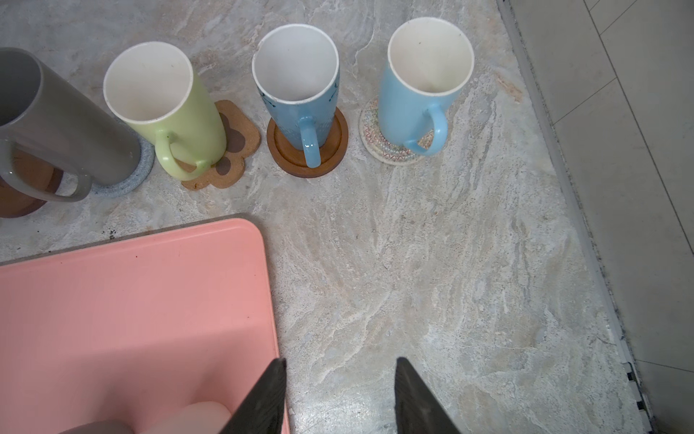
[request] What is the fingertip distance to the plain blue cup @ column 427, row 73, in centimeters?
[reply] My estimate: 31.2 cm.
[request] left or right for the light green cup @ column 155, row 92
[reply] It's left for the light green cup @ column 155, row 92.
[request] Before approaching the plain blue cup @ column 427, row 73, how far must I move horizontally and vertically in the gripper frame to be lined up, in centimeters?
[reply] Move 11.2 cm right and 11.6 cm up.
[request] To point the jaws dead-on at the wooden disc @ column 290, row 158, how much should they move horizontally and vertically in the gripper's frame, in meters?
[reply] Go 0.055 m left and 0.025 m up.
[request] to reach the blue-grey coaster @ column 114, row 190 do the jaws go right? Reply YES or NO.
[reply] NO
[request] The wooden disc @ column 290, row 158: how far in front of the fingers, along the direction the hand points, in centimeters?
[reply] 26.8 cm or so.
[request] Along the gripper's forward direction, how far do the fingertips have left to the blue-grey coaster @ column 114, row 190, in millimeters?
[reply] Roughly 248 mm ahead of the tips.
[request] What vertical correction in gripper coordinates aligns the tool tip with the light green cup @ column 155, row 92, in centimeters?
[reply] Move 9.7 cm up.
